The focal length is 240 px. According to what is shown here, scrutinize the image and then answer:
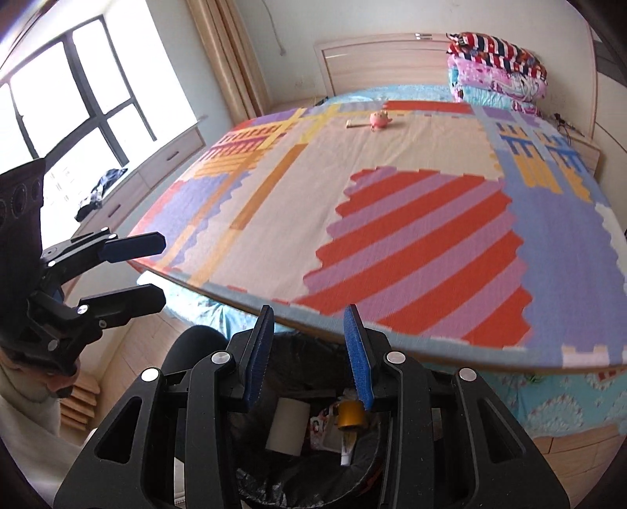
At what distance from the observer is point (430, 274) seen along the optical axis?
16.5 centimetres

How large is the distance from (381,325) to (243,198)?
245 millimetres

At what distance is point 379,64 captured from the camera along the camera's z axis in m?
1.391

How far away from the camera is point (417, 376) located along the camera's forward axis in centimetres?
6.7

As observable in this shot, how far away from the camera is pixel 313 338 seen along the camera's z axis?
26.6 cm

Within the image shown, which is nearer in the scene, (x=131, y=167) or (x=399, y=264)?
(x=399, y=264)

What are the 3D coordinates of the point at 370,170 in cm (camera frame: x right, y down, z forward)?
(6.8, -10.1, 26.8)

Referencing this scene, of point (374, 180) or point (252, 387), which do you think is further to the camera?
point (374, 180)

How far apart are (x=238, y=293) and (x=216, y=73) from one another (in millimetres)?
1968

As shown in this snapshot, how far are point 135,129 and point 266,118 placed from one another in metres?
1.978

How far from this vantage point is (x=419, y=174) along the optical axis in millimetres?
241

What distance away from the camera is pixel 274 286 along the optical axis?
0.199 meters

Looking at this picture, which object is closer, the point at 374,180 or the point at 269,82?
the point at 374,180

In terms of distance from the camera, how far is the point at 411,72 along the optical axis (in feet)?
4.401

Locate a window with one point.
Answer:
(78, 98)

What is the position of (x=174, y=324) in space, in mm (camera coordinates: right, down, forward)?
(-779, 384, 1156)

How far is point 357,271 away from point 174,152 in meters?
1.697

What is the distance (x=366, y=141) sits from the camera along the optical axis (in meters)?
0.320
